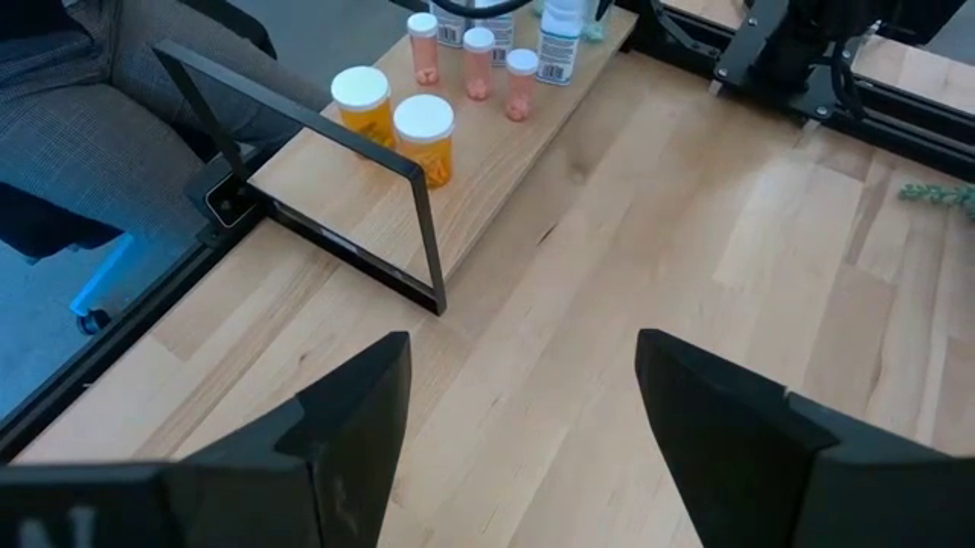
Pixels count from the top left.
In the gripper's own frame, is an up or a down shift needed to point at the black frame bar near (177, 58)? Up.
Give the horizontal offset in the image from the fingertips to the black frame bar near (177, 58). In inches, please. Left 7.9 inches.
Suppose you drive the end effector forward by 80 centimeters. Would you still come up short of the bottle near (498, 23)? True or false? False.
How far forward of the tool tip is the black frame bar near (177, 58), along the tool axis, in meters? 0.229 meters.
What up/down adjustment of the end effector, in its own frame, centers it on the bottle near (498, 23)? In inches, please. Up 4.4 inches.
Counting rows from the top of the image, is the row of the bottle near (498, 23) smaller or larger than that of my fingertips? Smaller.
